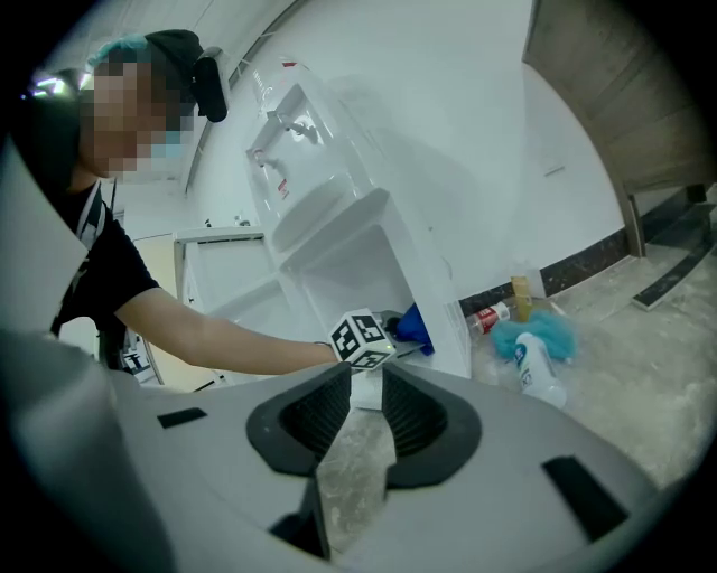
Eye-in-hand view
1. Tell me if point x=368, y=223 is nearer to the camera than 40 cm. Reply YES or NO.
YES
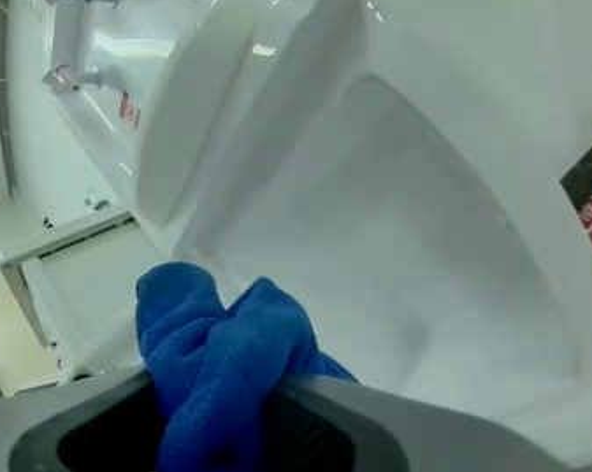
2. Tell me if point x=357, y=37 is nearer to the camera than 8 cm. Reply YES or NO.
NO
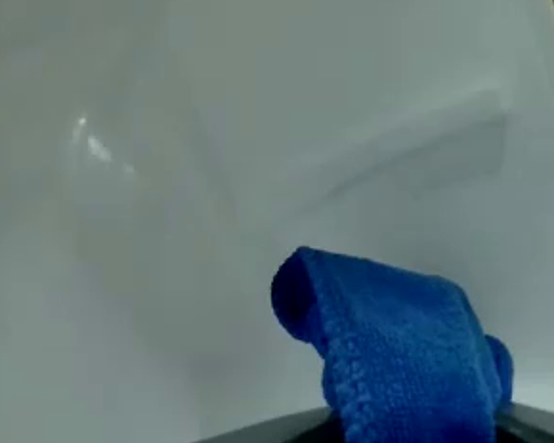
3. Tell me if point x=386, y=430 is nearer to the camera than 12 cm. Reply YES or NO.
YES
